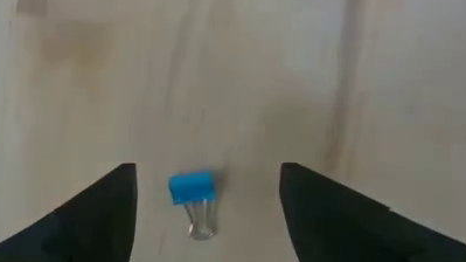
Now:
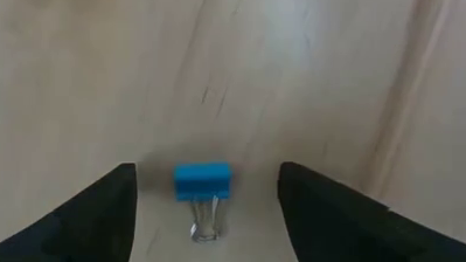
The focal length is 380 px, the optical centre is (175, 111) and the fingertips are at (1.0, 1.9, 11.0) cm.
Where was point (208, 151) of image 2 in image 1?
[195, 162]
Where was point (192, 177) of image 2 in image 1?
[184, 183]
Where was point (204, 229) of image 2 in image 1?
[200, 228]
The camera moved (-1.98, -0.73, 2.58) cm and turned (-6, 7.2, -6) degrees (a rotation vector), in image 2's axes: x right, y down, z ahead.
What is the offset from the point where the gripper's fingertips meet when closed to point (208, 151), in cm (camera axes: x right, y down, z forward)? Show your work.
Same point in image 1: (195, 162)
Lens distortion: small
Corrected for the turn = (195, 162) rotated by (6, -7.2, 6) degrees = (144, 121)
Parallax in x = 144 - 208 = -64 px
Pixels from centre = 144 - 175 = -31 px
Depth = (focal length * move right - pixels from centre * move ahead) / parallax = (380 * (-1.98) - (-31) * 2.58) / (-64) = (-752.4 - (-79.98)) / (-64) = -672.42 / (-64) = 10.5 cm
Right of the camera = (x - centre x) * depth / focal length = (208 - 175) * 10.5 / 380 = 0.9 cm
Down from the camera = (y - centre y) * depth / focal length = (151 - 111) * 10.5 / 380 = 1.1 cm
From the fingertips = (right, down, depth) - fingertips = (0.9, 1.1, 10.5) - (1.0, 1.9, 11.0) = (-0.1, -0.8, -0.5) cm
Is that point where the fingertips would close? yes
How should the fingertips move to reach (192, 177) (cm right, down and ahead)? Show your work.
Same point in image 1: (184, 183)
Lens distortion: small
Corrected for the turn = (184, 183) rotated by (6, -7.2, 6) degrees = (131, 141)
Parallax in x = 131 - 192 = -61 px
Pixels from centre = 131 - 175 = -44 px
Depth = (focal length * move right - pixels from centre * move ahead) / parallax = (380 * (-1.98) - (-44) * 2.58) / (-61) = (-752.4 - (-113.52)) / (-61) = -638.88 / (-61) = 10.5 cm
Right of the camera = (x - centre x) * depth / focal length = (192 - 175) * 10.5 / 380 = 0.5 cm
Down from the camera = (y - centre y) * depth / focal length = (177 - 111) * 10.5 / 380 = 1.8 cm
From the fingertips = (right, down, depth) - fingertips = (0.5, 1.8, 10.5) - (1.0, 1.9, 11.0) = (-0.5, -0.1, -0.5) cm
Is that point where the fingertips would close? yes
